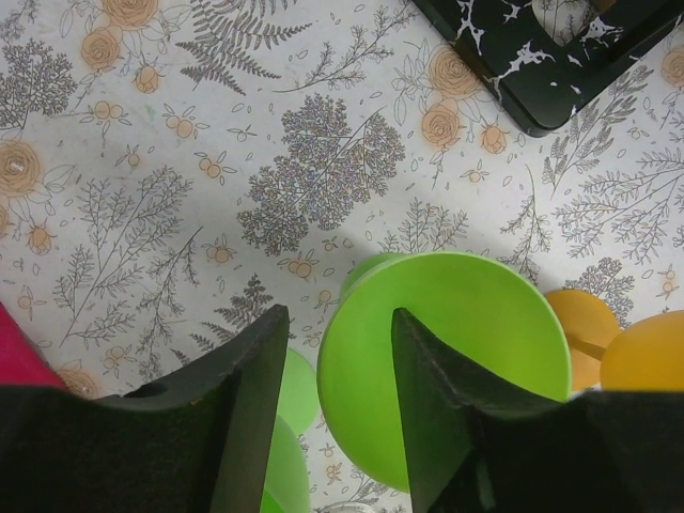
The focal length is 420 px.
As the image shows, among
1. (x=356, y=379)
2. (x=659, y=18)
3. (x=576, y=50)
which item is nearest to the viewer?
(x=356, y=379)

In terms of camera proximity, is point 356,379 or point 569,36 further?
point 569,36

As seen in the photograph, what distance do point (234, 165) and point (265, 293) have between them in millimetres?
95

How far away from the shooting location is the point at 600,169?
296 mm

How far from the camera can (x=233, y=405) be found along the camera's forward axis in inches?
3.18

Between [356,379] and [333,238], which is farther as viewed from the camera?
[333,238]

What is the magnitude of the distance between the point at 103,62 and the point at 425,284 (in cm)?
29.5

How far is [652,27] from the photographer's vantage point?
0.24 meters

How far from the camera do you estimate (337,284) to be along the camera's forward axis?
0.985 ft

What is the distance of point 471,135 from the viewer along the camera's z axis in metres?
0.30

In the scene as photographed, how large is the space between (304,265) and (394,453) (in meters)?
0.18

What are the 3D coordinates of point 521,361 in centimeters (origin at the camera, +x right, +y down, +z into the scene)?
(6.0, 3.4, 14.1)

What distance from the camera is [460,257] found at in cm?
13.3

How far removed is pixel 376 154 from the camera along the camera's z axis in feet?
0.97

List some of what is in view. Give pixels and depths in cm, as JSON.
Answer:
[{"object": "larger-looking green goblet", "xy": [482, 343], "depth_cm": 14.7}]

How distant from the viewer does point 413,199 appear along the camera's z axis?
0.30 meters

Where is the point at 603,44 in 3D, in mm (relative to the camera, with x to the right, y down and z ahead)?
(173, -146, 274)

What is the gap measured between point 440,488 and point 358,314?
0.07 m
